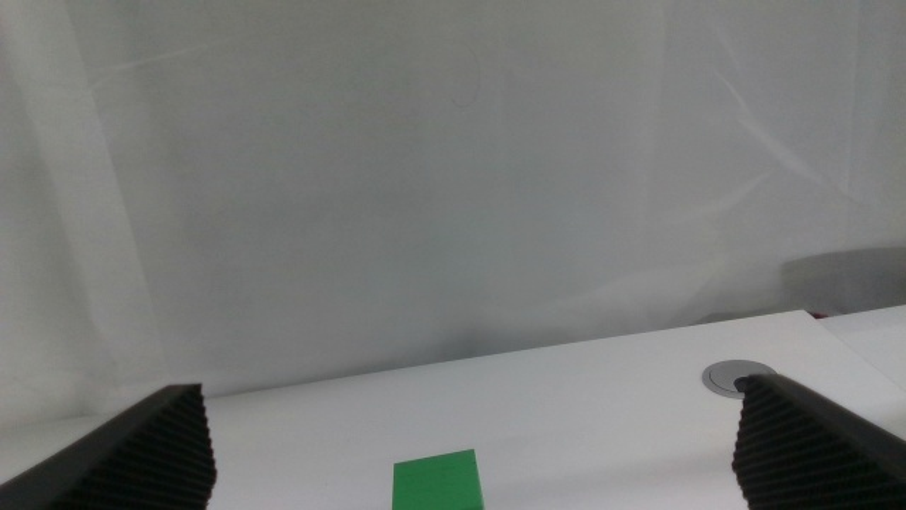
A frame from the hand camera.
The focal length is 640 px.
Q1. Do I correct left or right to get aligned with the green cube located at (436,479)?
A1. left

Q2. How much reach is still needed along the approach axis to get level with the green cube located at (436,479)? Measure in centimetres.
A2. 21.0

